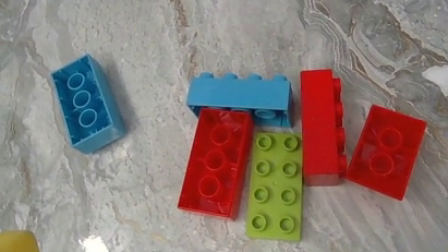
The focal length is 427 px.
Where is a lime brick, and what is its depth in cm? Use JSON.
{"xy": [277, 185], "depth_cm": 25.5}
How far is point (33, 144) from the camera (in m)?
0.313
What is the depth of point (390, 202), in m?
0.247
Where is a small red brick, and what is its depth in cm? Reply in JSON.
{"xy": [388, 152], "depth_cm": 24.1}
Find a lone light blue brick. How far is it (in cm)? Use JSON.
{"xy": [87, 102], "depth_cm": 29.1}
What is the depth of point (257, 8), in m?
0.325
